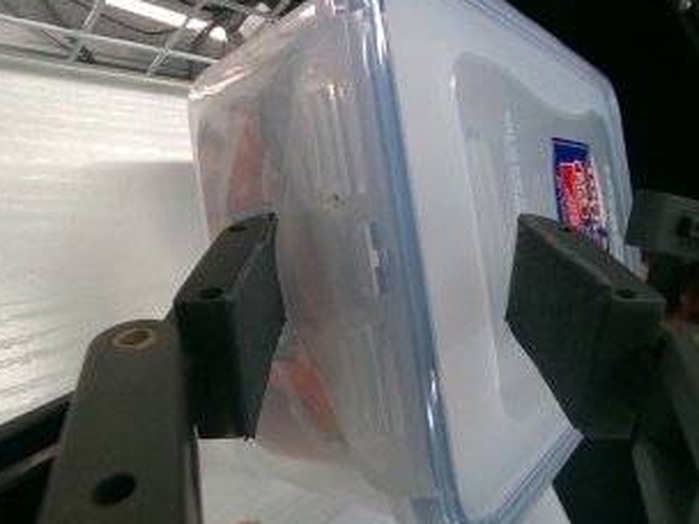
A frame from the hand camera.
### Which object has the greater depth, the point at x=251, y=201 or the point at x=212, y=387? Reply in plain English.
Of the point at x=251, y=201 and the point at x=212, y=387, the one with the larger depth is the point at x=251, y=201.

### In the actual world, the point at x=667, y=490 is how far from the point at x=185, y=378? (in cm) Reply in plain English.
The direct distance between the point at x=667, y=490 and the point at x=185, y=378 works out to 7 centimetres.

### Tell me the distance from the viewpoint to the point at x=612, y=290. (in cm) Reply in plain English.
The z-distance from the camera to the point at x=612, y=290 is 8 centimetres.

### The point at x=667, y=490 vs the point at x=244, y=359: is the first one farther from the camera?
Nope.

